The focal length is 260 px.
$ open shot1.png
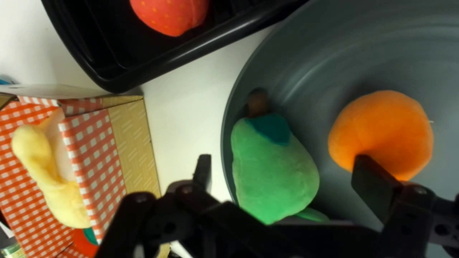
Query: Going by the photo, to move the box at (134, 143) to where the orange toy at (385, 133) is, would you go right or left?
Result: right
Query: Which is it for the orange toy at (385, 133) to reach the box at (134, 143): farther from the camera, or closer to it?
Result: farther
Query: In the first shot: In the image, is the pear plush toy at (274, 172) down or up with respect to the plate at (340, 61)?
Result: down
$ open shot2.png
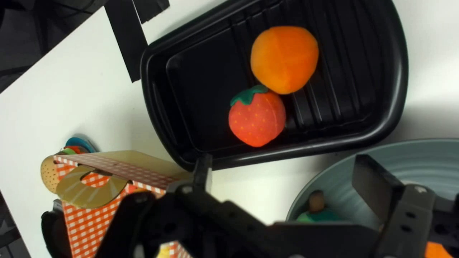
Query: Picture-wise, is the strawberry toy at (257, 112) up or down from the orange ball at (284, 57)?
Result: down
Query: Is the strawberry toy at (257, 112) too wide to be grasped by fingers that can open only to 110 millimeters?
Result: no
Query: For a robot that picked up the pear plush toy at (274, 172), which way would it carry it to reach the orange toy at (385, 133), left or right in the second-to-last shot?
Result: right
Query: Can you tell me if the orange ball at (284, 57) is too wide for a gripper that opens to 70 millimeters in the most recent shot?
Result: no
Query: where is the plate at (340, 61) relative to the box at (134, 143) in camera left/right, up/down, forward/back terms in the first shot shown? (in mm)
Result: 163 to the right, then 56 up, then 101 back
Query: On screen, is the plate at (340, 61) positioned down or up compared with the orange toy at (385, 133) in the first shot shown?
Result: up
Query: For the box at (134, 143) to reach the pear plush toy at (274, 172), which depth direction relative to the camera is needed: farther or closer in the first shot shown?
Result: closer
